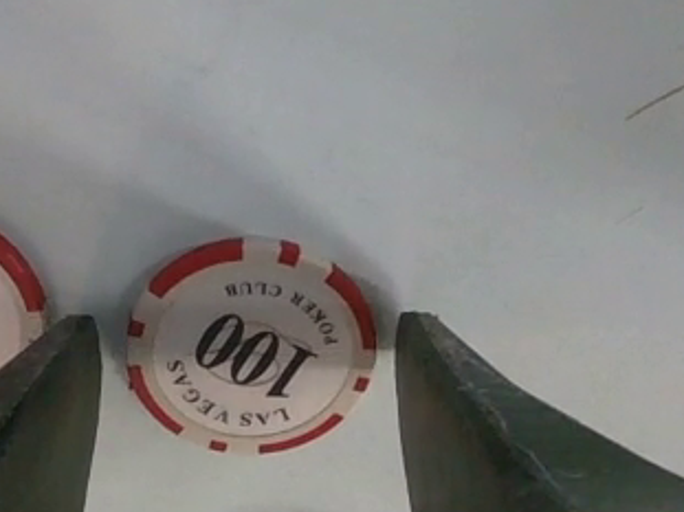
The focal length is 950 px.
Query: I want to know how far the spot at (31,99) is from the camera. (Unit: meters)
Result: 0.128 meters
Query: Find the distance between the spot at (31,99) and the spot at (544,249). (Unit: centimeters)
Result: 8.0 centimeters
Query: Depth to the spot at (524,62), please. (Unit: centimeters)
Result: 13.4 centimeters
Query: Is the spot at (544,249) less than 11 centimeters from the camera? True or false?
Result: False
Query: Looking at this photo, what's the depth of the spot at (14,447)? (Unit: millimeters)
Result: 91 millimeters
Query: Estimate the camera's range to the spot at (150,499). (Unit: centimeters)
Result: 16.5 centimeters
